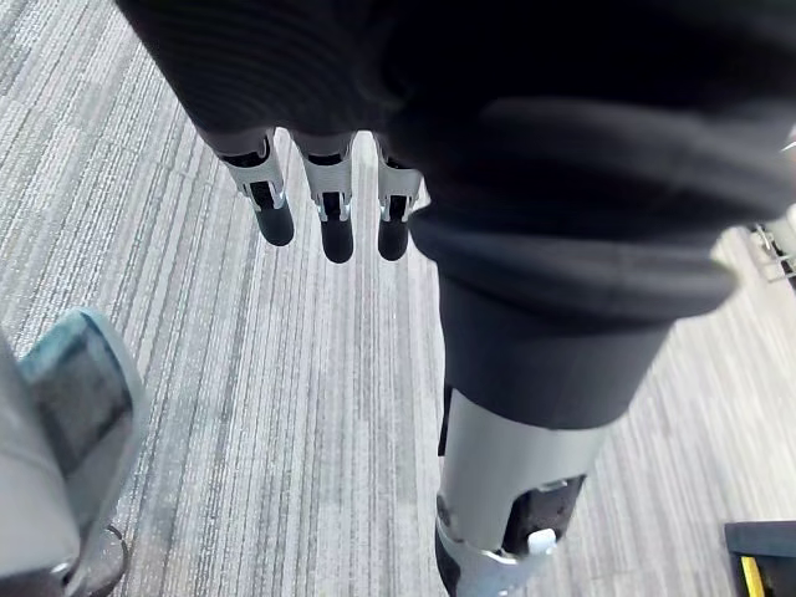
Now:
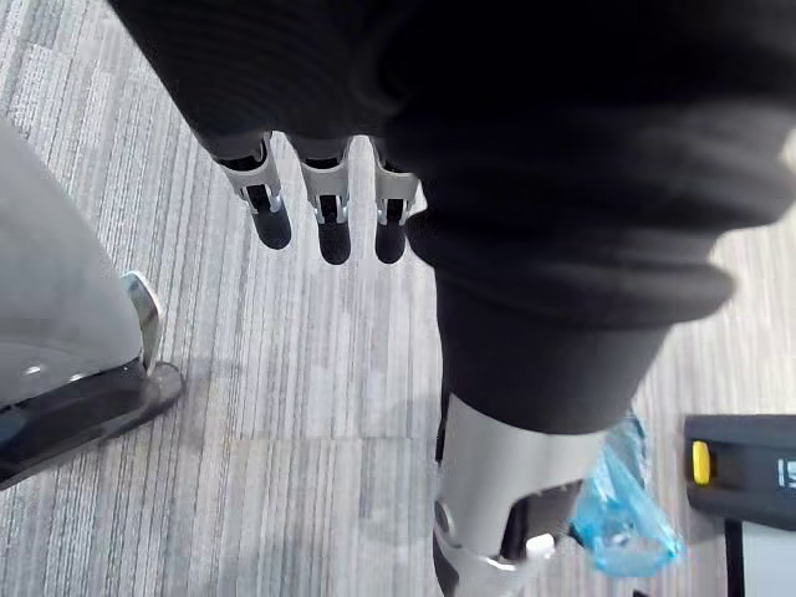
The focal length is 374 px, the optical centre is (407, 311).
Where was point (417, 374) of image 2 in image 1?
hidden
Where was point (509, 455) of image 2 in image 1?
moved
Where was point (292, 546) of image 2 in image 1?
out of view
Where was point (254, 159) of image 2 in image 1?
on the gripper
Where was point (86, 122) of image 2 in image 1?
[40, 175]
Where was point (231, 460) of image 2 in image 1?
out of view
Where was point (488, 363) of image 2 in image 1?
on the gripper
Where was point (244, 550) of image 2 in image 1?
out of view
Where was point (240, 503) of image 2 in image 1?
out of view
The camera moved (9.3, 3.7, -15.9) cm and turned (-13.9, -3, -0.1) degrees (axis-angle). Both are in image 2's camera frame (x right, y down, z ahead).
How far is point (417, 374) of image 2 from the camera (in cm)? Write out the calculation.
In image 1: hidden, so can't triangulate
Depth ≈ 64.5 cm
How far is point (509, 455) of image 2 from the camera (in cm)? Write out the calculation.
In image 1: it moved, so can't triangulate
Depth ≈ 7.6 cm
